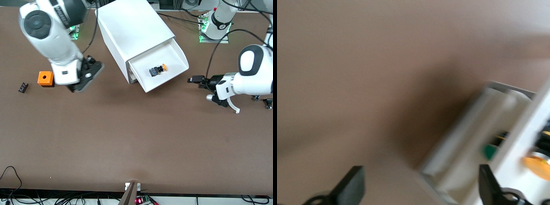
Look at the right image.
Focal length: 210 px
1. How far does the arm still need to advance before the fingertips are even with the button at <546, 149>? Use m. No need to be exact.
0.11
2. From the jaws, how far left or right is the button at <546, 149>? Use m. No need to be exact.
0.16 right
